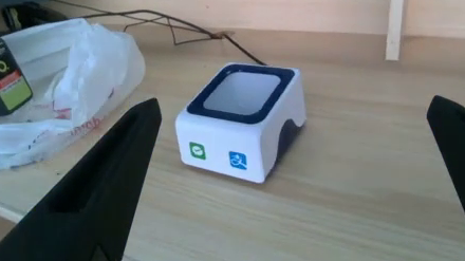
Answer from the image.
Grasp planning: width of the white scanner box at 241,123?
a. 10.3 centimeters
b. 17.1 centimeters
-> a
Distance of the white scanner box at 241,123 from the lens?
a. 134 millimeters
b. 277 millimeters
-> b
